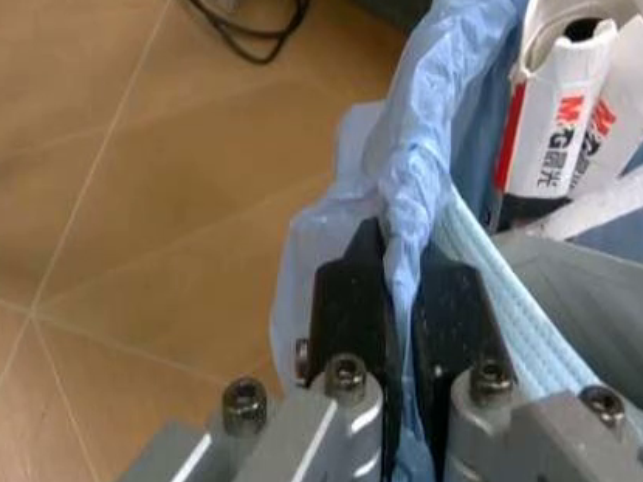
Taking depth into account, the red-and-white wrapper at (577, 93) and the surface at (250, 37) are 70 cm apart.
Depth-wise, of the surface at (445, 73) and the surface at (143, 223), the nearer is the surface at (445, 73).
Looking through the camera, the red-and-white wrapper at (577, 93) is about 13 cm away.
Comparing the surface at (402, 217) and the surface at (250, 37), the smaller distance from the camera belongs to the surface at (402, 217).
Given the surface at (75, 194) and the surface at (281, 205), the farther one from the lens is the surface at (281, 205).
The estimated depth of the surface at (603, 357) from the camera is 13 cm.
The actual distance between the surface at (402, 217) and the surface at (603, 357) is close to 7 cm.
